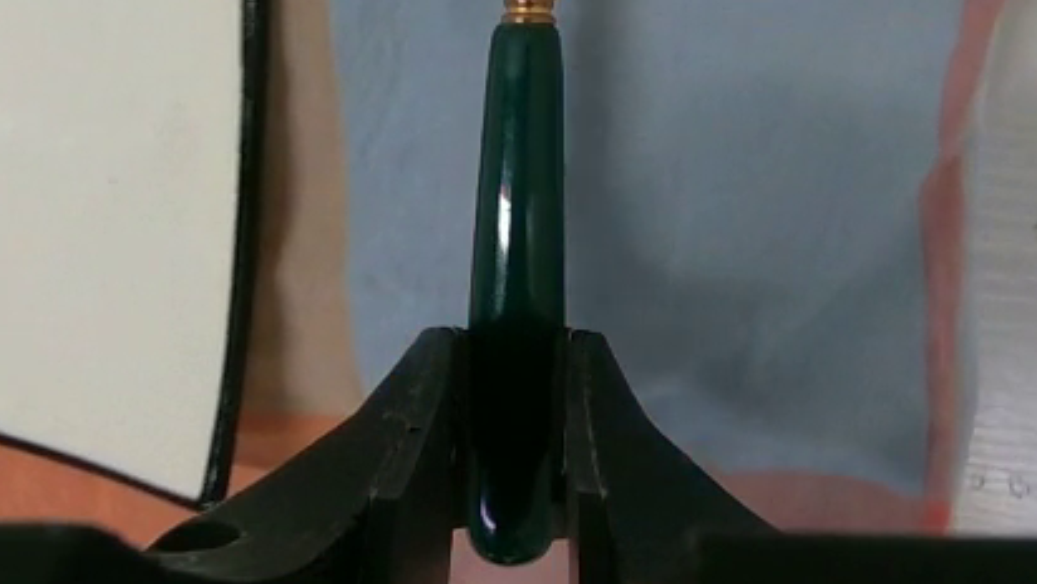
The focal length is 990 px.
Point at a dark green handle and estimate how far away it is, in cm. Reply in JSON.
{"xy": [517, 283], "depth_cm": 13.8}
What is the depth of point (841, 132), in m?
0.152
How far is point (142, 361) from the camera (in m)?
0.190
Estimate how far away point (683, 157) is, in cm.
15.7
